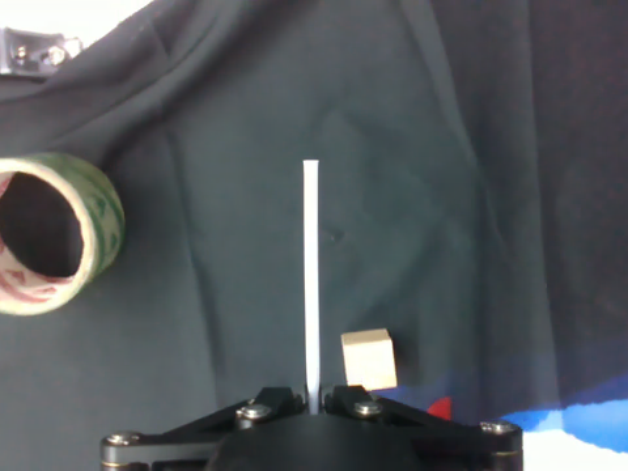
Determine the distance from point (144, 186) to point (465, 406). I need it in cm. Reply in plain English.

approx 25.6 cm

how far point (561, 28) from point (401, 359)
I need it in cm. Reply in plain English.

Roughly 23.6 cm.

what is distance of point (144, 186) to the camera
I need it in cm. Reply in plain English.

That's 38.4 cm.

